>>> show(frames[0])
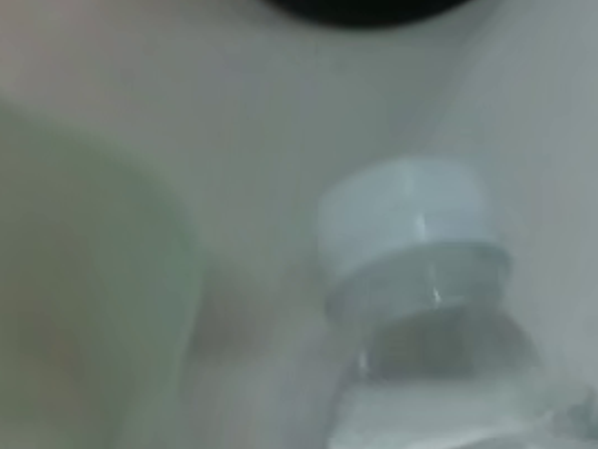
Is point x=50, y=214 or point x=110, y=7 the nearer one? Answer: Point x=50, y=214.
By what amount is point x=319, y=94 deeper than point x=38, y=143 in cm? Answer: About 5.0 cm.
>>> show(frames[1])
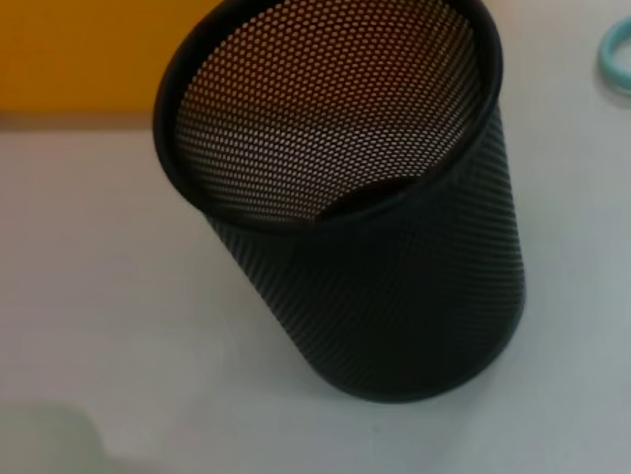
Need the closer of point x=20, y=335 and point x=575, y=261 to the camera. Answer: Point x=575, y=261.
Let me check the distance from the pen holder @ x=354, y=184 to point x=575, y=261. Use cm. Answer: About 7.7 cm.
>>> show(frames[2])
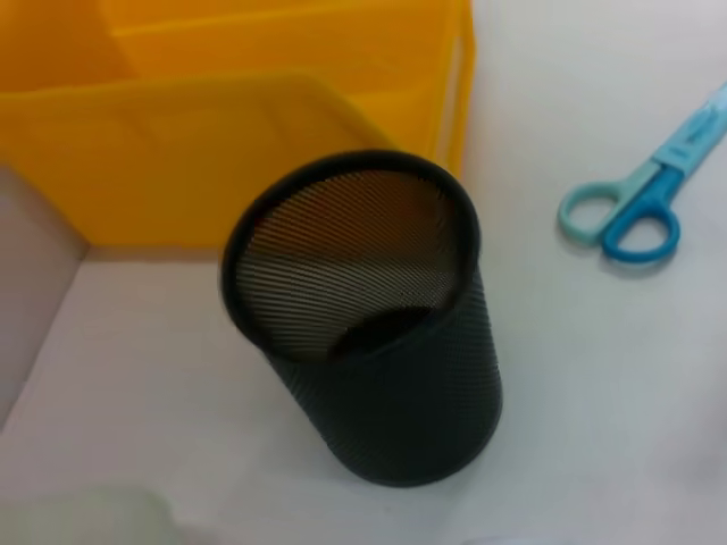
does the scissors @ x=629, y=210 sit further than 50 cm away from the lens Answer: No.
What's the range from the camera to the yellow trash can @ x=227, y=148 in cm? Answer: About 28.9 cm.
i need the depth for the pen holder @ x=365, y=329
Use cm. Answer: About 30.9 cm.
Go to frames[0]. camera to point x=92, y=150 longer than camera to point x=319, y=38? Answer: No.
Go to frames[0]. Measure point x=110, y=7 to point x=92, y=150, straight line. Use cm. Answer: About 8.2 cm.
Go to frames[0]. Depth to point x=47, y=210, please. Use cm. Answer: About 24.2 cm.
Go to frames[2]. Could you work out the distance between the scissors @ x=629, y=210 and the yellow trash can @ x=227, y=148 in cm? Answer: About 17.9 cm.
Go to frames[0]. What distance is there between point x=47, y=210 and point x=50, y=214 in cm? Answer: About 0.1 cm.
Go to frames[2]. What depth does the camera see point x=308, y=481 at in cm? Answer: About 28.4 cm.
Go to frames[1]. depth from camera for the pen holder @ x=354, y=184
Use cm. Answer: About 28.7 cm.
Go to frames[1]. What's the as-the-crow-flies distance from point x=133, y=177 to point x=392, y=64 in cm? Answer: About 13.8 cm.
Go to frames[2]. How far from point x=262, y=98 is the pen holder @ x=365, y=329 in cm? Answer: About 11.1 cm.
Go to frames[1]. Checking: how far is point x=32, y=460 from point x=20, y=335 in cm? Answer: About 9.0 cm.
